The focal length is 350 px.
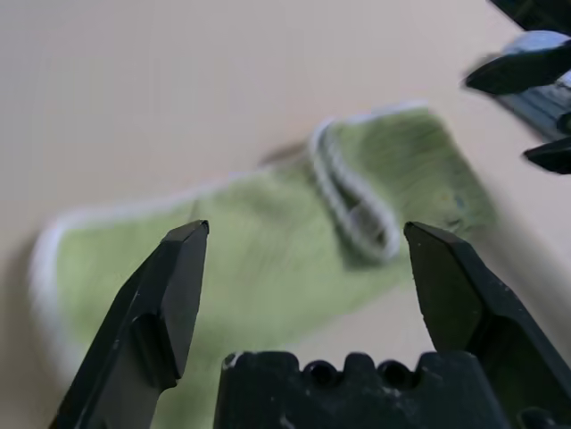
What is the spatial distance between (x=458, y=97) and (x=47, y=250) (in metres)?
0.42

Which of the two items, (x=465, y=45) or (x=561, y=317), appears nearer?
(x=561, y=317)

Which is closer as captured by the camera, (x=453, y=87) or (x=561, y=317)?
(x=561, y=317)

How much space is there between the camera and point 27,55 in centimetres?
26.4

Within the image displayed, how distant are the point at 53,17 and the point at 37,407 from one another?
0.977 ft

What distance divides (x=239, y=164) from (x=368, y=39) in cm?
26.3

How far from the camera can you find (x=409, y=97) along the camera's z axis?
1.237 feet

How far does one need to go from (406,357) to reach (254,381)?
0.19 metres

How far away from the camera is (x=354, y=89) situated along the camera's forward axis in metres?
0.36

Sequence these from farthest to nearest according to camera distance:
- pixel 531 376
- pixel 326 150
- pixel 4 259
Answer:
1. pixel 326 150
2. pixel 4 259
3. pixel 531 376

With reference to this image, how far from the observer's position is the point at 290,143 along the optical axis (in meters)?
0.29

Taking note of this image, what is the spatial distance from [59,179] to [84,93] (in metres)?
0.08

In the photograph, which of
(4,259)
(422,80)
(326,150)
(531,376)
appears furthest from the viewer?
(422,80)

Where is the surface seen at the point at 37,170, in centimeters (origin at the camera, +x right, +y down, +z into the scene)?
(-15.6, -2.9, 22.0)

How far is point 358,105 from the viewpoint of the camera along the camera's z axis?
34.4cm

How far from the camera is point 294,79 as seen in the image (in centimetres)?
33.9

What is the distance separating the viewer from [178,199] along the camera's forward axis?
0.776 ft

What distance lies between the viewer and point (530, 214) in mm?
330

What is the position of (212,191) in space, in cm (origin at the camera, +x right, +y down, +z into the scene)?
(-5.1, -1.7, 24.7)

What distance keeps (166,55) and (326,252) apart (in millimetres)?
221

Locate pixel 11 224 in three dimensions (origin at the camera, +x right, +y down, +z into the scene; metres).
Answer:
(-0.156, 0.005, 0.199)

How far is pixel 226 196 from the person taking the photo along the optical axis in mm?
247

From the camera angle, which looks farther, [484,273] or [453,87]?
[453,87]
